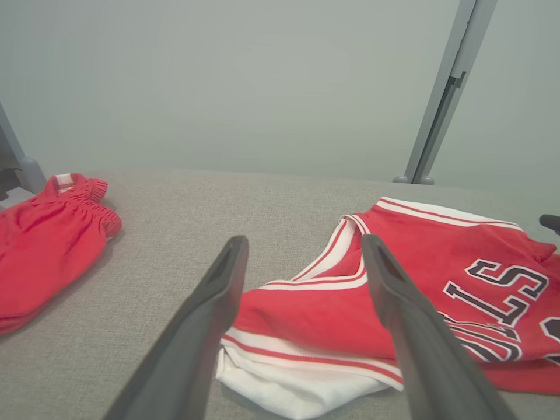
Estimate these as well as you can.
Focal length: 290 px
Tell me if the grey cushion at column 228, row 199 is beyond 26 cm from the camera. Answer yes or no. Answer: yes
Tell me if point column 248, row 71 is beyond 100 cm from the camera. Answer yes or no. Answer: no
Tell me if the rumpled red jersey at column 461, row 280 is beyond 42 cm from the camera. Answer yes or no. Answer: no
